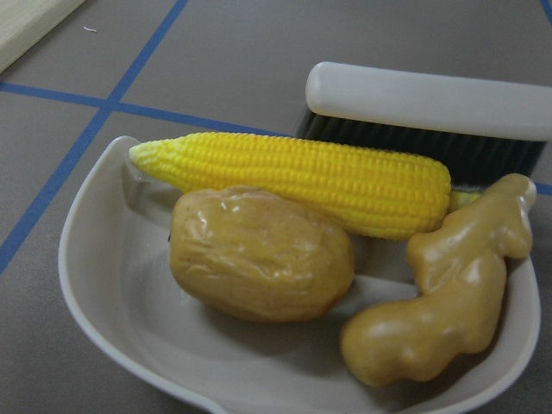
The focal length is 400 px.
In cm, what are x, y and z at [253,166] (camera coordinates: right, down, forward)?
(-1.2, -2.2, 20.5)

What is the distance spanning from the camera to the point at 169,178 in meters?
0.221

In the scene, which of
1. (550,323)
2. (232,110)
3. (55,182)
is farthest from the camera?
(232,110)

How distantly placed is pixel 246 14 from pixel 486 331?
14.18 inches

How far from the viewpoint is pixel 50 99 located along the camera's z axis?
302 millimetres

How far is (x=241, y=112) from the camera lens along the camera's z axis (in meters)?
0.309

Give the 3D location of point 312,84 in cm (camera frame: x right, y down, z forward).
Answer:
(1.8, -6.3, 20.5)

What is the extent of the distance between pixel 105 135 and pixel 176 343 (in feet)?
0.533

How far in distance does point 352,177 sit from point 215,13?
282mm

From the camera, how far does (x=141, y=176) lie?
25.4 centimetres

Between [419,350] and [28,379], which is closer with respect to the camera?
[419,350]

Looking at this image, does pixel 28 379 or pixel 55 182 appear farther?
pixel 55 182

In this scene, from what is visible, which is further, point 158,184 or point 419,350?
point 158,184

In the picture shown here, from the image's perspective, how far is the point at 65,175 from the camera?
0.853ft

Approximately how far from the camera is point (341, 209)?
20.1 centimetres

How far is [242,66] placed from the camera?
0.346 metres

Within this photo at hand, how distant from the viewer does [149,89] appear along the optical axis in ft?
1.044

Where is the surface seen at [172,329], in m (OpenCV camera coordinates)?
(-0.053, 0.061, 0.204)

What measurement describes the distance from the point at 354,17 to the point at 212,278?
1.134ft

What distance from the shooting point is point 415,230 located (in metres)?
0.200

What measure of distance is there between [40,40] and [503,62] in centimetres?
42.3

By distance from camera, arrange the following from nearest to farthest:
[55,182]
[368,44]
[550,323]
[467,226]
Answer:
1. [467,226]
2. [550,323]
3. [55,182]
4. [368,44]

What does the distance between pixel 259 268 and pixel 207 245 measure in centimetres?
2.4
